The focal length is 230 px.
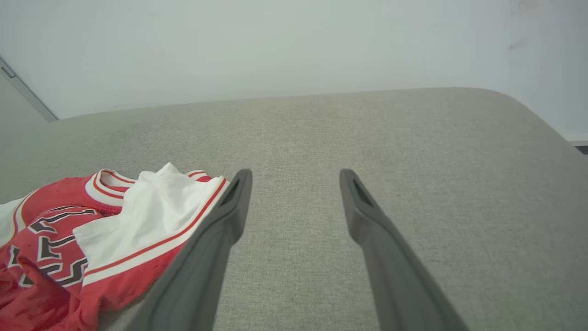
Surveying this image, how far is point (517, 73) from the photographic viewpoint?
1.738 ft

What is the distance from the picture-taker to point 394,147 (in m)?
0.296

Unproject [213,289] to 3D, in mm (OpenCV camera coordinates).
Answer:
(-23, 36, 64)

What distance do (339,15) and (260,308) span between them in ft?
1.808

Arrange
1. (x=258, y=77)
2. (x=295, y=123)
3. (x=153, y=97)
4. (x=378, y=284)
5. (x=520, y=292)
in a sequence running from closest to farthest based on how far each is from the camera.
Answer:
(x=378, y=284), (x=520, y=292), (x=295, y=123), (x=258, y=77), (x=153, y=97)

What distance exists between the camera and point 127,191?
261mm

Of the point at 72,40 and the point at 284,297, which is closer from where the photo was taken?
the point at 284,297

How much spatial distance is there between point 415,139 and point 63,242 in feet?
1.372

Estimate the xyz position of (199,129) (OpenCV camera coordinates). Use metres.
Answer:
(-0.159, -0.057, 0.381)

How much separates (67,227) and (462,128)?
1.637ft

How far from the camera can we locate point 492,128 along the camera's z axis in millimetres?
313

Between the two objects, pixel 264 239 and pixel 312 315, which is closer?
pixel 312 315

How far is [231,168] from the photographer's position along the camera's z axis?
29.9cm

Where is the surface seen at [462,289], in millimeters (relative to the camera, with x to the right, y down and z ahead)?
(140, 105, 179)

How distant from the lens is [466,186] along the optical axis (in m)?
0.244

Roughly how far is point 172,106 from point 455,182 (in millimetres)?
525

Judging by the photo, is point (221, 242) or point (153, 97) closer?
point (221, 242)

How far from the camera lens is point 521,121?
32.7 cm

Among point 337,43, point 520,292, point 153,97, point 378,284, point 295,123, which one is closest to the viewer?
point 378,284

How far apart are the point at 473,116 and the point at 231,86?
547 millimetres

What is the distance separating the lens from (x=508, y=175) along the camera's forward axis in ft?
0.824

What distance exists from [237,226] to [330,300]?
0.477ft

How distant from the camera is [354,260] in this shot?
201mm
